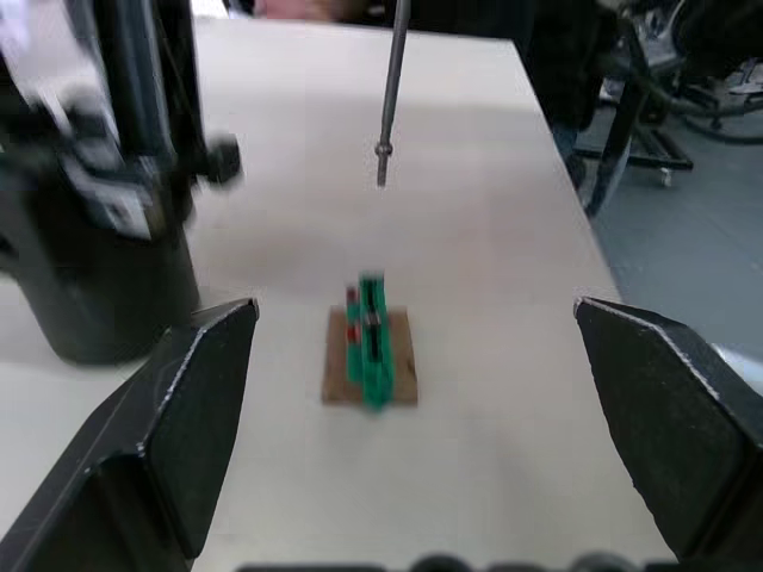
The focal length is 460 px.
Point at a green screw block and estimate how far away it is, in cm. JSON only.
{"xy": [370, 344], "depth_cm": 14.0}
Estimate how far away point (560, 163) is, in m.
0.27
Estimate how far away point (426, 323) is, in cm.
15.8
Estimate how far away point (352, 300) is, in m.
0.15
